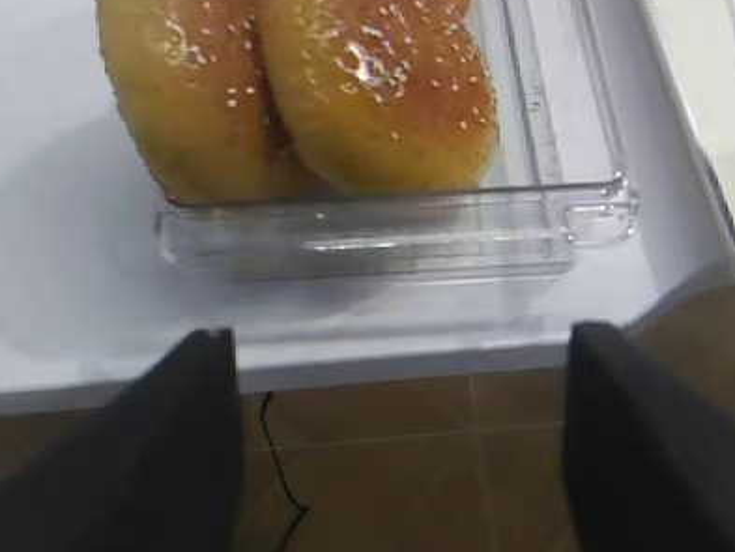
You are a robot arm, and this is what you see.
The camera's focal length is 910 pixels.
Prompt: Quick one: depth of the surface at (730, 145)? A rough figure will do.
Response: 13 inches.

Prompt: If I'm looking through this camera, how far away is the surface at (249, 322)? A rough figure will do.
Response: 11 inches.

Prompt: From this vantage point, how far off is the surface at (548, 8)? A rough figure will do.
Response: 14 inches.

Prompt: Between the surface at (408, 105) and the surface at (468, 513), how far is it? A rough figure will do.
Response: 34 inches.

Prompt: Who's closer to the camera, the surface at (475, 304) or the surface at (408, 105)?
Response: The surface at (408, 105).

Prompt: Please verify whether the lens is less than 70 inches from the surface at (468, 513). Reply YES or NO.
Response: YES.

